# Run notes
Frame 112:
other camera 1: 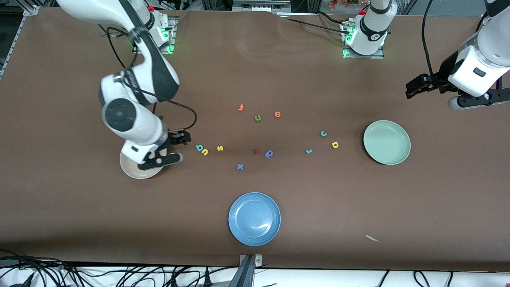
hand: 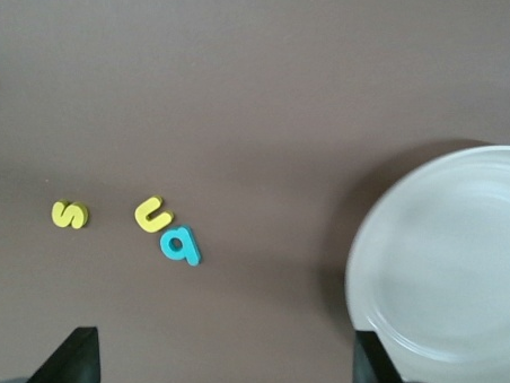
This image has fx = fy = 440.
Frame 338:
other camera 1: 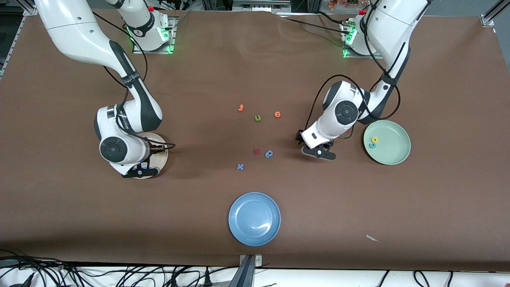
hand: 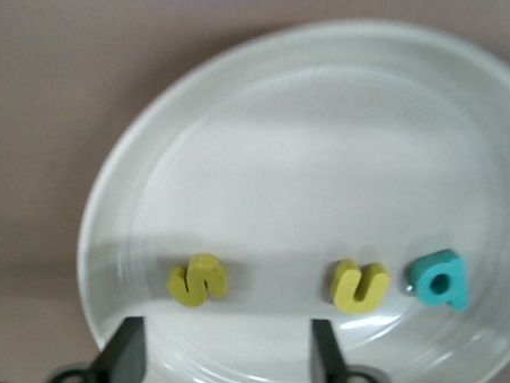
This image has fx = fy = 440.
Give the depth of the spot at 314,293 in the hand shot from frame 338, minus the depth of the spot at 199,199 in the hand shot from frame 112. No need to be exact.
-13cm
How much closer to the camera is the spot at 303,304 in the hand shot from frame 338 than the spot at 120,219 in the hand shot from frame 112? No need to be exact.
13cm
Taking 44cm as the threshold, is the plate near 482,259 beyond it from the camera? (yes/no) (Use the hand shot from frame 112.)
no
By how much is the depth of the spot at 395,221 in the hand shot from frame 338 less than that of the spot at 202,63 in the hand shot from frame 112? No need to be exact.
11cm
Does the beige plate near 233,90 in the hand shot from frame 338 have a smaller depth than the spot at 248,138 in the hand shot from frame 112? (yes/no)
yes
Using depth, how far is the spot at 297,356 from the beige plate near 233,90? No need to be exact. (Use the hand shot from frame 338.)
14cm
